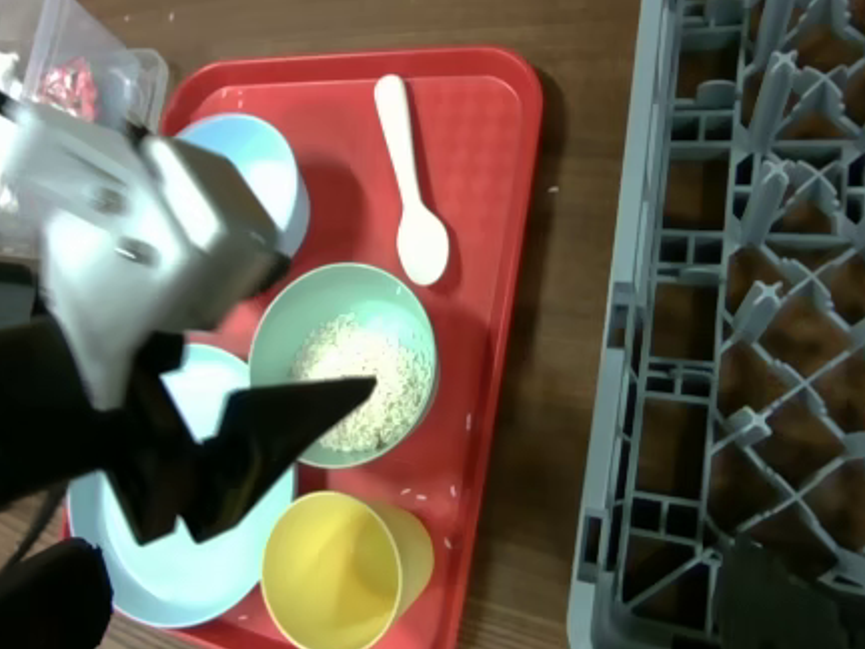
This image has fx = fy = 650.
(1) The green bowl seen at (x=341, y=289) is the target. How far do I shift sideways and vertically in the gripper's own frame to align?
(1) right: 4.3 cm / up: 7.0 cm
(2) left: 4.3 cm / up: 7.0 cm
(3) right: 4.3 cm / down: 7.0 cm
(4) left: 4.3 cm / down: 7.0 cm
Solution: 4
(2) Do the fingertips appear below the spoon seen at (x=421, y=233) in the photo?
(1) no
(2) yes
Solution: 2
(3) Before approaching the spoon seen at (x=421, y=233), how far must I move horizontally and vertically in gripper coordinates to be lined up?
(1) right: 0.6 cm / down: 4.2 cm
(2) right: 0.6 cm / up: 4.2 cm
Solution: 1
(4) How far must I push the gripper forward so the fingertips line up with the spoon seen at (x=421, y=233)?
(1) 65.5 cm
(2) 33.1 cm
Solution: 2
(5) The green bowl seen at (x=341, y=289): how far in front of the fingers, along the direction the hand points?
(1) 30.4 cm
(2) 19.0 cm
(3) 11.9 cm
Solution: 1
